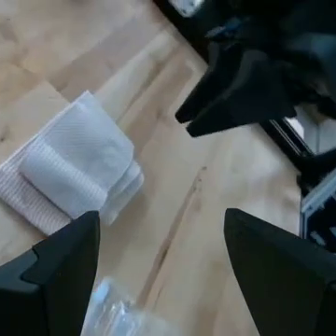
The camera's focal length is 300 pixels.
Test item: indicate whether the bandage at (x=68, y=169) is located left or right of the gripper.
For the bandage at (x=68, y=169), it's left.
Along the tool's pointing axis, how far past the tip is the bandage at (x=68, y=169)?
The bandage at (x=68, y=169): 13.4 centimeters.
